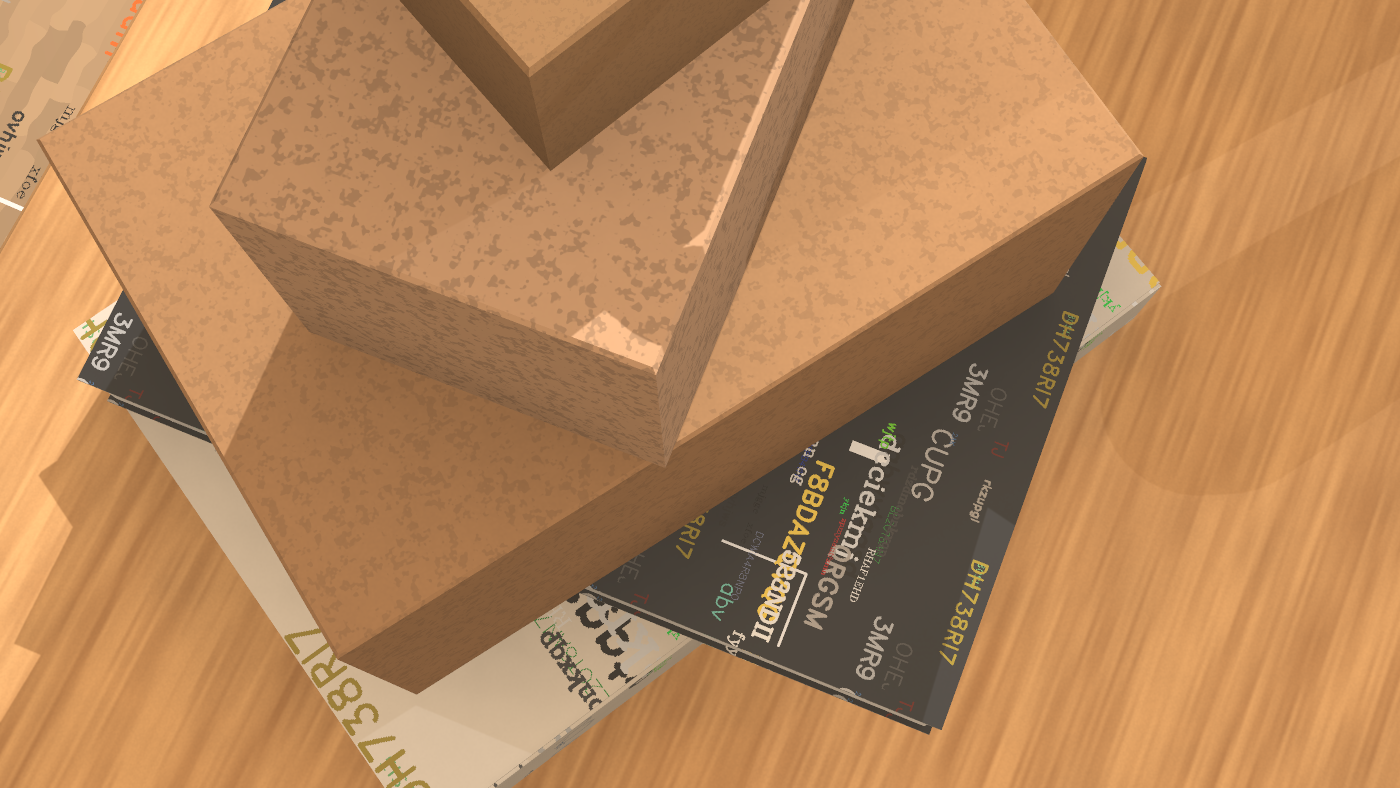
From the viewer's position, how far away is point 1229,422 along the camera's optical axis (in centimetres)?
47.1

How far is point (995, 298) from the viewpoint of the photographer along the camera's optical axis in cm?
38.1

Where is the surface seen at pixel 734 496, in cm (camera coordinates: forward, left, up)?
(41.1, -0.9, -2.6)

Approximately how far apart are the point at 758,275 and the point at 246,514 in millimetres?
177

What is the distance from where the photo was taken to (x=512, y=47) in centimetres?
22.7

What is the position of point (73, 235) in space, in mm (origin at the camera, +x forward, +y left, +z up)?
(486, 185, 47)

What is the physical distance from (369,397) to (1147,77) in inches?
11.16

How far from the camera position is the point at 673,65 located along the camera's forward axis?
260 mm

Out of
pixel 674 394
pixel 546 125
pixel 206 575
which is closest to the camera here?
pixel 546 125

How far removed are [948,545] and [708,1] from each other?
7.70 inches

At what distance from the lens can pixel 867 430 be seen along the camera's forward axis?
41.5 centimetres

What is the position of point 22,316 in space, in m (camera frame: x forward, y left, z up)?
(0.479, 0.198, 0.023)

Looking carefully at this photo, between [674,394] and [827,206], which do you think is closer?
[674,394]

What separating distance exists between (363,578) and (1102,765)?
229mm

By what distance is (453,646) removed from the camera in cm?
37.0

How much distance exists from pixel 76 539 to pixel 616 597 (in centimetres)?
16.6

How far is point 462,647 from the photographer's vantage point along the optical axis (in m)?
0.38

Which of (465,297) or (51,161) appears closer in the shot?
(465,297)

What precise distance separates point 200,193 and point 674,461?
0.363ft

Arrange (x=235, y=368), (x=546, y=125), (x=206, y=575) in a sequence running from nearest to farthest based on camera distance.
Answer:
(x=546, y=125)
(x=235, y=368)
(x=206, y=575)

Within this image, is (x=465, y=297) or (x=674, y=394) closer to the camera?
(x=465, y=297)

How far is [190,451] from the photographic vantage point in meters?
0.44

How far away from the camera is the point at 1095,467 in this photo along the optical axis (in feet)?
1.53
